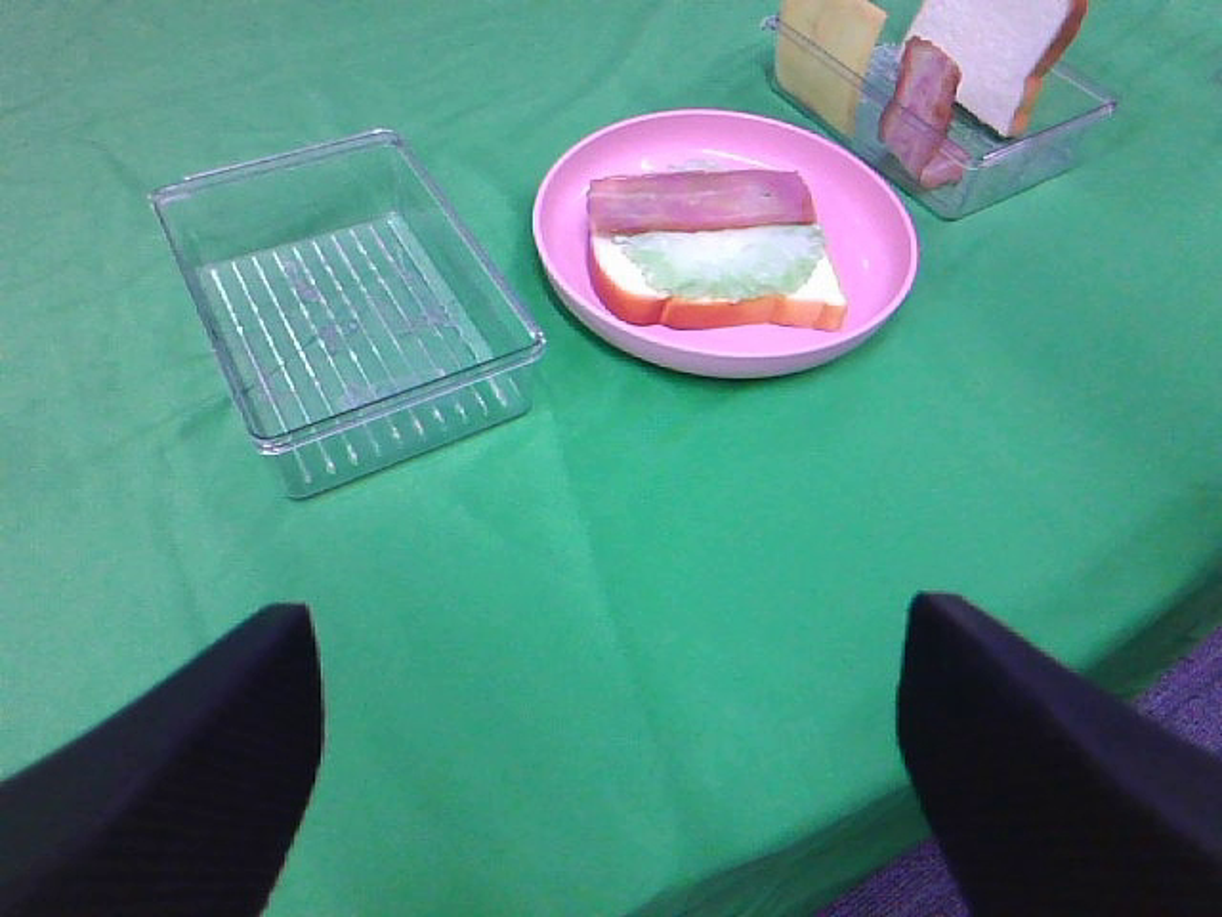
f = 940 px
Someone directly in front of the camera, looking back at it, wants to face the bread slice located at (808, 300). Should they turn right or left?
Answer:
Left.
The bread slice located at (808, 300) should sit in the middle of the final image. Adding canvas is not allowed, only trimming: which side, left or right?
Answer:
Left.
